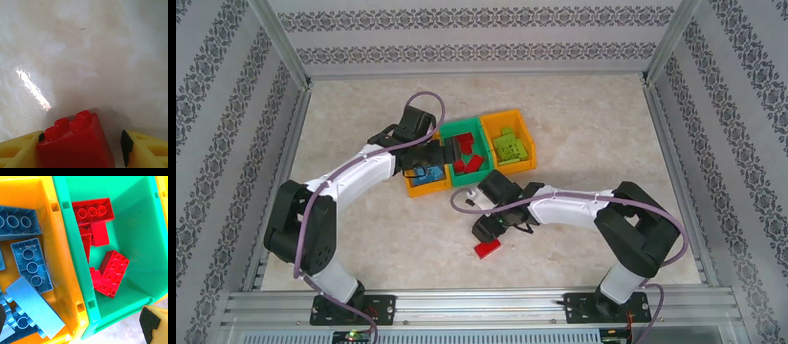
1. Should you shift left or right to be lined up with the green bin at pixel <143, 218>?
right
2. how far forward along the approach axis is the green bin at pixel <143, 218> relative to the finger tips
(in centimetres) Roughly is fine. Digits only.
11
